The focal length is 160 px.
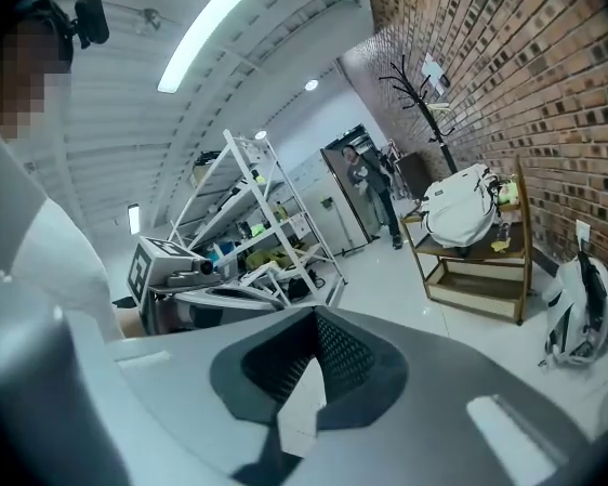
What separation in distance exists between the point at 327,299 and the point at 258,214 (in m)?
2.594

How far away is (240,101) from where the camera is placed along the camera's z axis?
179.7 centimetres

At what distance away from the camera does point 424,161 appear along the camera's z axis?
2.343 metres

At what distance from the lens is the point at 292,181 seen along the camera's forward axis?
2.901 metres

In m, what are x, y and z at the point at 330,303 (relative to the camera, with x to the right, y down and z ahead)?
(0.255, 0.604, 1.561)

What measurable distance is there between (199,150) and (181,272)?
321.5 cm

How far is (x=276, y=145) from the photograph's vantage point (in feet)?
20.848

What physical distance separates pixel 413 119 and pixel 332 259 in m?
2.408

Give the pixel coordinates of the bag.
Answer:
[460,206]

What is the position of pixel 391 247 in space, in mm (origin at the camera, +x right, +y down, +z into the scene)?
(1254, 77, 2163)

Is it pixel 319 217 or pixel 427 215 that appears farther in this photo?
pixel 319 217

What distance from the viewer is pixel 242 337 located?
0.221 ft

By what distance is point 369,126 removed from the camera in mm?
4852

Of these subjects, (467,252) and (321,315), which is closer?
(321,315)

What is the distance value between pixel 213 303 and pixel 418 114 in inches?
107.17

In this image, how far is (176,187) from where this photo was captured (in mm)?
2940

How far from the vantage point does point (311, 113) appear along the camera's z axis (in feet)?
17.736
